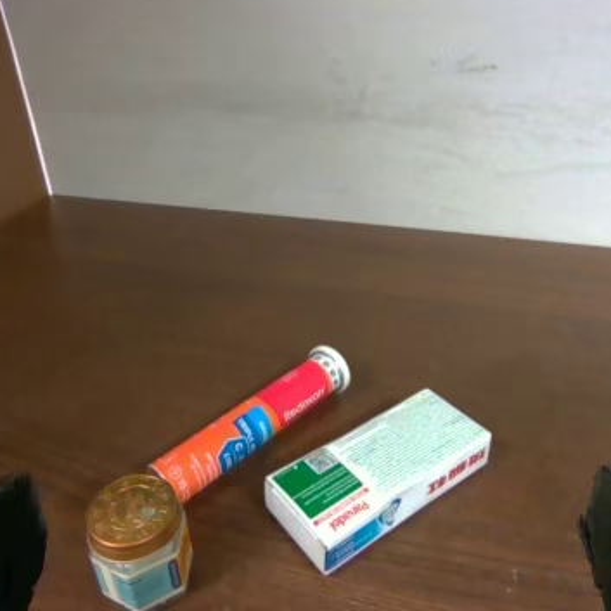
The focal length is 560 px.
Input: If you counted objects on each side of the photo's vertical midline, which side's count, left or right, would leave out the jar?
Output: Right.
Input: Between saying the jar is on the photo's right and saying it is on the photo's left, which is accurate, the first or the second?
Output: The second.
